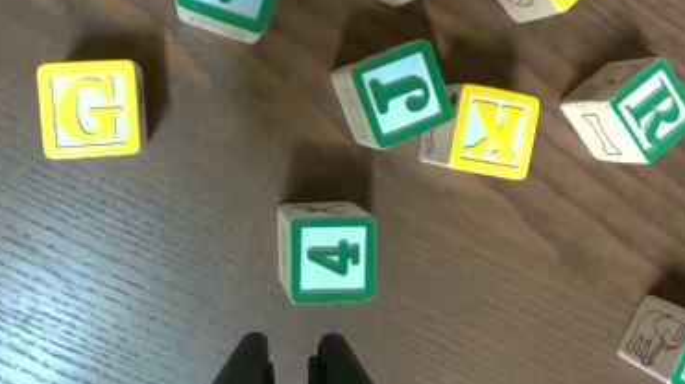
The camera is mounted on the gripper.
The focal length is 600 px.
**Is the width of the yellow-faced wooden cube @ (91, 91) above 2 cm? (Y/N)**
Y

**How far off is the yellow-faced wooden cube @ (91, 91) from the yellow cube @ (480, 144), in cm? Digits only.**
13.3

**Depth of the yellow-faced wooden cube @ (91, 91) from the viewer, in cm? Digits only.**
18.9

